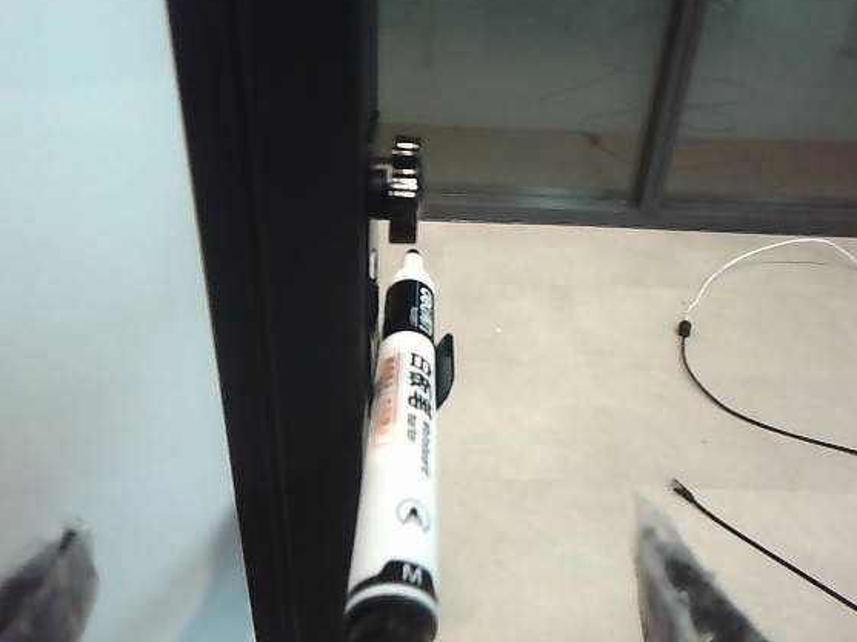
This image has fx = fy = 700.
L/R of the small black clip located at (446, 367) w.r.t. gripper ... right
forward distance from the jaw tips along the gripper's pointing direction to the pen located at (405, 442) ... 4 cm
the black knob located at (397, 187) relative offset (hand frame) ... 0 cm right; 2 cm up; 7 cm forward
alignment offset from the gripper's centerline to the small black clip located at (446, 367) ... 1 cm right; 3 cm down
